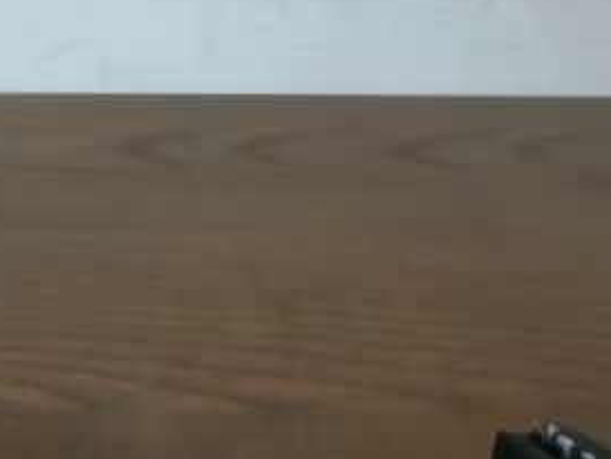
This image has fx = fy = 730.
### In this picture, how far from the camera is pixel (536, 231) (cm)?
The distance between the lens and pixel (536, 231) is 46.9 cm.

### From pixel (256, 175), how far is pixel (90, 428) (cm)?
Going straight from pixel (256, 175) to pixel (90, 428) covers 23.5 cm.

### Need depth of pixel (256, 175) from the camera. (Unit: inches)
The camera sees pixel (256, 175) at a depth of 19.4 in.

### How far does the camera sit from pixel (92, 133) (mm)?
Along the camera's viewing axis, pixel (92, 133) is 527 mm out.

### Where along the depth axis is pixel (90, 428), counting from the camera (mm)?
In camera coordinates, pixel (90, 428) has a depth of 299 mm.

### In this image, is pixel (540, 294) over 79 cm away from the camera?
no

